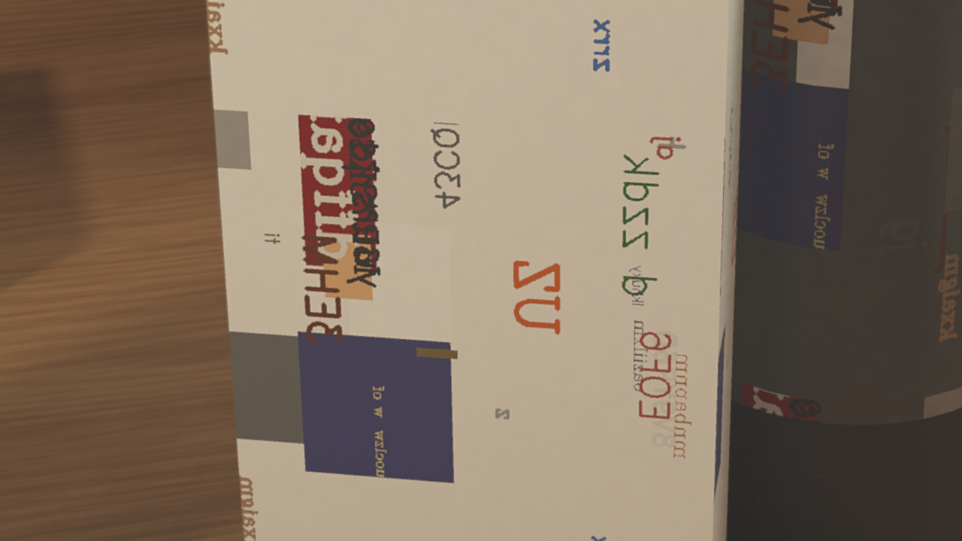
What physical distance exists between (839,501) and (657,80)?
0.422 feet

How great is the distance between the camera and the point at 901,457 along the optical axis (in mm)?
566

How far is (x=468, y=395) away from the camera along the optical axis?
0.519 meters

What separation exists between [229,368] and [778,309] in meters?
0.165

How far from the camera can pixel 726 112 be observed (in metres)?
0.484

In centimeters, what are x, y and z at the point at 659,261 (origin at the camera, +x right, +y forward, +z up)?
(3.3, 49.8, 0.2)

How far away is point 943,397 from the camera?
562mm

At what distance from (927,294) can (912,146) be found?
34 millimetres

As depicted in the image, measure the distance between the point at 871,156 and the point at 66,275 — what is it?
25.4 cm

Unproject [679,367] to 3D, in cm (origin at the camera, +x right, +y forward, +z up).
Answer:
(3.7, 50.8, -1.8)

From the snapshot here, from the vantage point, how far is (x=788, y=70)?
1.729 ft

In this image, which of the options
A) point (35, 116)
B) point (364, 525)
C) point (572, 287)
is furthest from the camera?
point (35, 116)

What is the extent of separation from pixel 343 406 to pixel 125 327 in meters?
0.168

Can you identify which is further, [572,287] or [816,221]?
[816,221]

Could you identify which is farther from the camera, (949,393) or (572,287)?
(949,393)

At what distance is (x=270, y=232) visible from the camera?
0.509m

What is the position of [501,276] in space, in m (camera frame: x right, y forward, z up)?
(0.004, 0.505, -0.001)

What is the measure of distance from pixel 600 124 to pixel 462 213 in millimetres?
32

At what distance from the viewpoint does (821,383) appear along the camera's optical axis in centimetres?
55.7

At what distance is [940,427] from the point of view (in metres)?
0.566

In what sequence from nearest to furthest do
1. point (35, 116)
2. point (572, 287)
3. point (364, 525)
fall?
point (572, 287) → point (364, 525) → point (35, 116)

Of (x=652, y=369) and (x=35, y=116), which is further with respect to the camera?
(x=35, y=116)

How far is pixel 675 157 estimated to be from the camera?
1.600 feet
